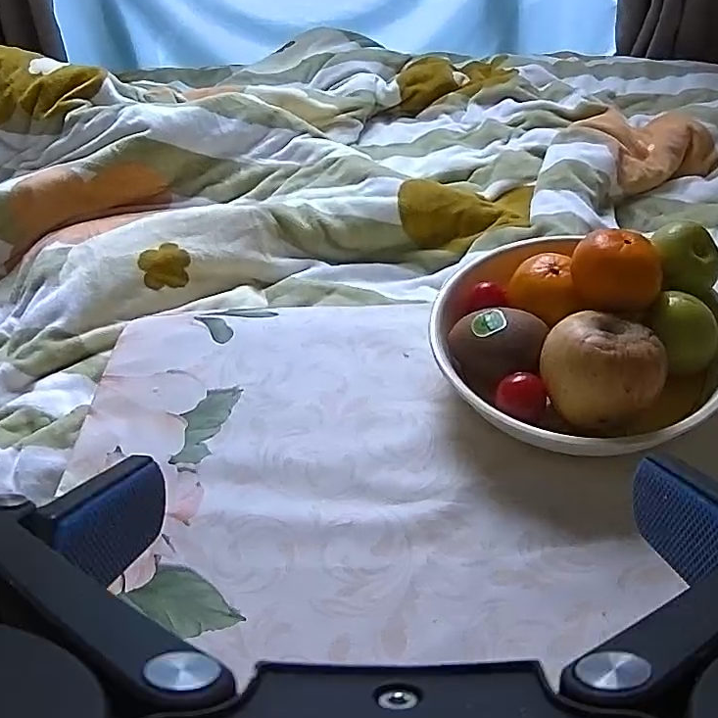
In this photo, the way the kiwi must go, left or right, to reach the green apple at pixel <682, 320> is right.
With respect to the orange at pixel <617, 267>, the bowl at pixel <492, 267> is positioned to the left in the frame.
